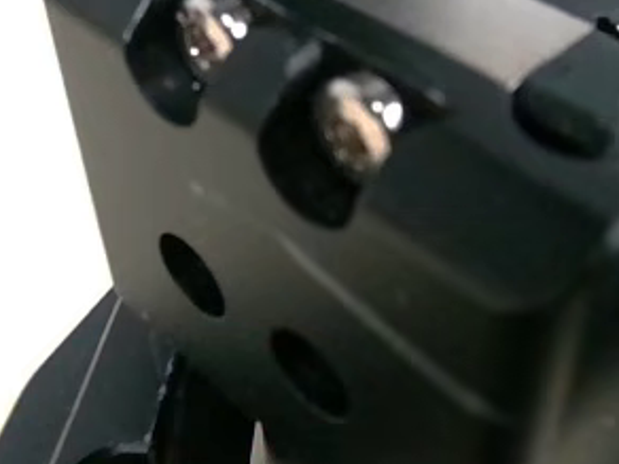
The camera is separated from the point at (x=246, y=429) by 7.9 centimeters.
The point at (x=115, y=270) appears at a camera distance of 6.7 centimeters.
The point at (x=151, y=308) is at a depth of 6.6 centimeters.
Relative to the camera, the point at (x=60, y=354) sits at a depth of 6.9 centimeters.
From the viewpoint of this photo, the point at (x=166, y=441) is 6.6 centimeters away.
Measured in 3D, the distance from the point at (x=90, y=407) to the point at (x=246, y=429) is 1.8 centimeters.
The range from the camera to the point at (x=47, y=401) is 6.6 centimeters.
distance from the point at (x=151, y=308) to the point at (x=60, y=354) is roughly 0.9 centimeters
